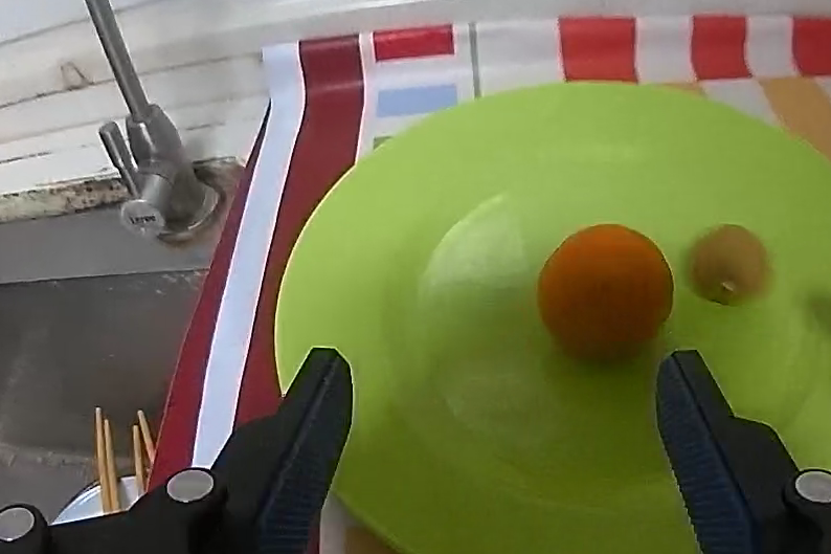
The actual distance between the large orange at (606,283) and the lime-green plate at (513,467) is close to 6.1 cm.
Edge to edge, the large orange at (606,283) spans 4.3 cm.
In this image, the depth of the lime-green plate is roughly 17.1 cm.
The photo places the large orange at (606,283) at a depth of 19.1 cm.
